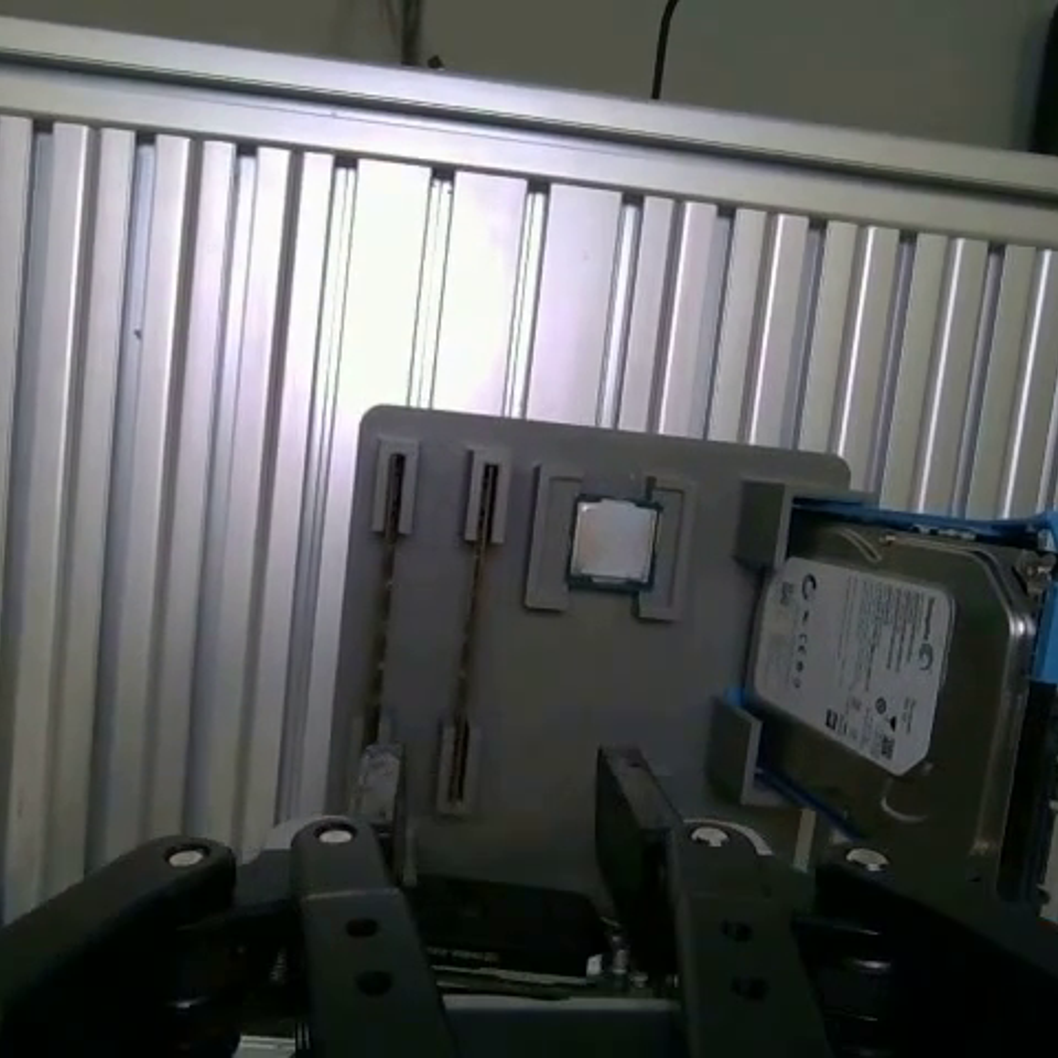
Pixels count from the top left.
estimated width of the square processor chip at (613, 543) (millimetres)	32
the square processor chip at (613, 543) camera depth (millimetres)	347
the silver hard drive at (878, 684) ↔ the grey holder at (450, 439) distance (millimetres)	177
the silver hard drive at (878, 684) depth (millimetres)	275
